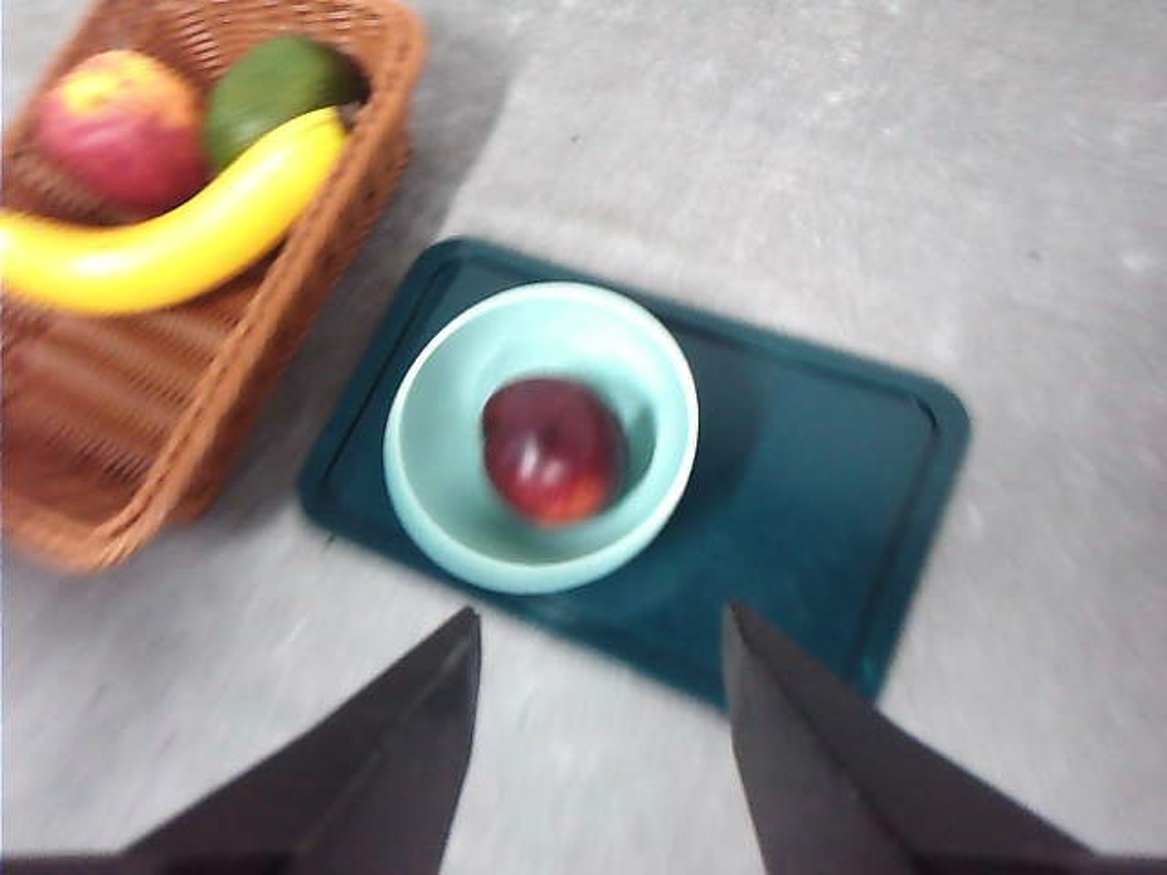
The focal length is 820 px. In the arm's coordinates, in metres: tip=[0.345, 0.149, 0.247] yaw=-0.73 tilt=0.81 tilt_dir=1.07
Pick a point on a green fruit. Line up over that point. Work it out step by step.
Green fruit: pixel (276, 88)
Spot straight below the gripper: (725, 733)
Gap right in the image ≈ -0.181 m
Gap up in the image ≈ 0.273 m
Image right, in the arm's axes = (cos(yaw), sin(yaw)) = (cos(-0.73), sin(-0.73)) = (0.745, -0.667)
Image up, in the arm's axes = (-sin(yaw), cos(yaw)) = (0.667, 0.745)
Move = gap right × image right + gap up × image up = -0.181 × (0.745, -0.667) + 0.273 × (0.667, 0.745) = (0.047, 0.324) m
Goal = tip + move = (0.345, 0.149) + (0.047, 0.324) = (0.392, 0.473) m
Distance to move = √(0.047² + 0.324²) = 0.327 m
Lined up to begin with (within 0.02 m)? 0.327 ≥ 0.02, so no
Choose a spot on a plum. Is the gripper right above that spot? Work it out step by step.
Plum: pixel (551, 451)
Spot straight below the gripper: (725, 733)
Gap right in the image ≈ -0.054 m
Gap up in the image ≈ 0.095 m
Image right, in the arm's axes = (cos(yaw), sin(yaw)) = (cos(-0.73), sin(-0.73)) = (0.745, -0.667)
Image up, in the arm's axes = (-sin(yaw), cos(yaw)) = (0.667, 0.745)
Move = gap right × image right + gap up × image up = -0.054 × (0.745, -0.667) + 0.095 × (0.667, 0.745) = (0.023, 0.107) m
Goal = tip + move = (0.345, 0.149) + (0.023, 0.107) = (0.368, 0.256) m
Distance to move = √(0.023² + 0.107²) = 0.109 m
Lined up (within 0.02 m)? 0.109 ≥ 0.02, so no
